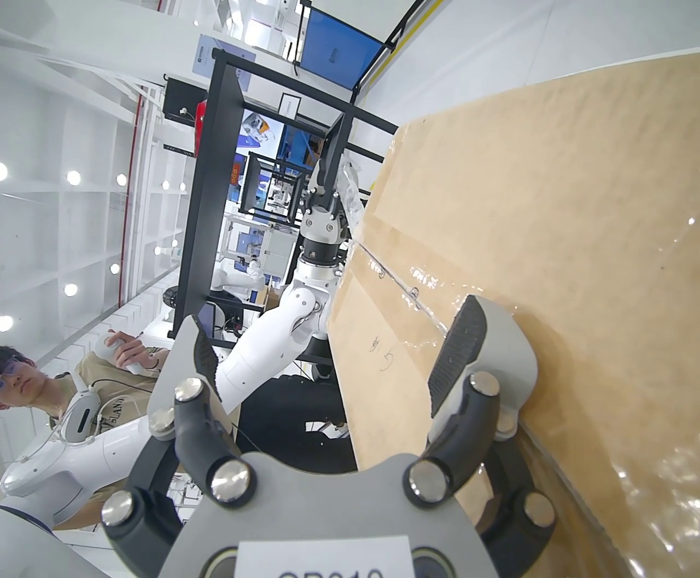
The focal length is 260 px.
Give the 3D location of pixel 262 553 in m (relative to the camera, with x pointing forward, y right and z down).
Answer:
(0.046, -0.014, 0.046)

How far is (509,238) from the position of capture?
107 millimetres

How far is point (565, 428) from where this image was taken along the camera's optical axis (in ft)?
0.243

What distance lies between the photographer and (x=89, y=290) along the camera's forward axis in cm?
432.1

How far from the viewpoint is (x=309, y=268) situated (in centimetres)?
45.3

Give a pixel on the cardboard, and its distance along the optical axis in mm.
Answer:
(546, 220), 93 mm

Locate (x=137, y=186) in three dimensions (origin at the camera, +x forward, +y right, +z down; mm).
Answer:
(4600, -3603, -1896)

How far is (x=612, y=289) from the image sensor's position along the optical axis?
2.82 inches

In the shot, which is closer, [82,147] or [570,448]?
[570,448]

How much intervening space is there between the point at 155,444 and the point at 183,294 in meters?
0.780

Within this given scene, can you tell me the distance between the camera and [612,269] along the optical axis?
0.072 m

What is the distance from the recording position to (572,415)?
0.073m

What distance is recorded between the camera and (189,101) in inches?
122.37

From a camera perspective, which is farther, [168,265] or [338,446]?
[168,265]

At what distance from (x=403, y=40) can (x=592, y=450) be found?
3.738 m

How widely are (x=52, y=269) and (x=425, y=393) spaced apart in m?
5.265

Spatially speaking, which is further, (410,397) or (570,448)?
(410,397)

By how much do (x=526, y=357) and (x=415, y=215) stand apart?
0.131 metres
